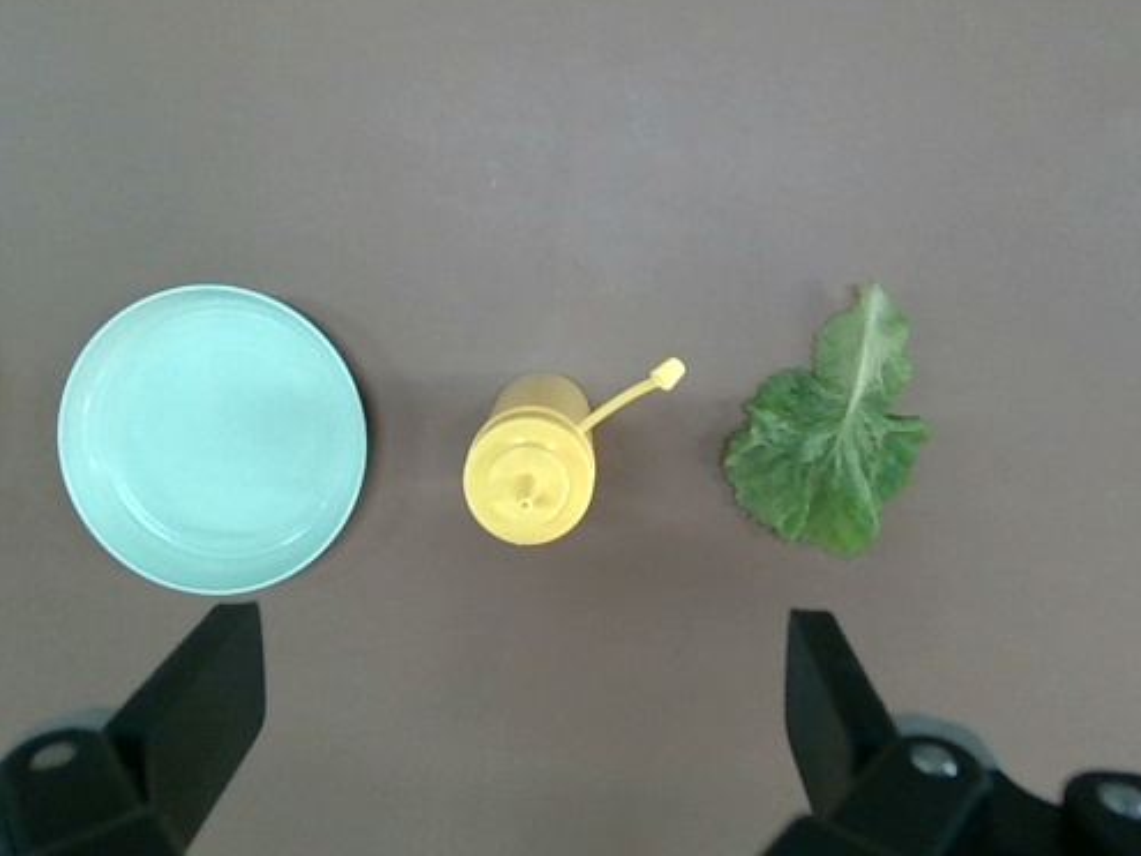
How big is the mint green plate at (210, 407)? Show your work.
True size ≈ 19.9 cm
Edges: (101, 329), (323, 551)
Size in the image = sqrt((323 - 101)^2 + (551 - 329)^2) = 314 px
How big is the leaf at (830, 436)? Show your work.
True size ≈ 16.0 cm
Edges: (776, 531), (899, 315)
Size in the image = sqrt((899 - 776)^2 + (531 - 315)^2) = 249 px
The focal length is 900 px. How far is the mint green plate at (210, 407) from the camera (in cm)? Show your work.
Depth = focal length * true size / size in the image = 900 * 19.9 / 314 = 57.0 cm
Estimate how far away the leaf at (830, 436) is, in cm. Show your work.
Depth = focal length * true size / size in the image = 900 * 16.0 / 249 = 57.8 cm
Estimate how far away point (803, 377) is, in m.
0.575
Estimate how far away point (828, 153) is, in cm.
57.0
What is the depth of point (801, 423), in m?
0.566
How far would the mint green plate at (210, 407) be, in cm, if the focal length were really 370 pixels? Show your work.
Depth = focal length * true size / size in the image = 370 * 19.9 / 314 = 23.4 cm
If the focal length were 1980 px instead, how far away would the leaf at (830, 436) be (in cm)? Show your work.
Depth = focal length * true size / size in the image = 1980 * 16.0 / 249 = 127.2 cm
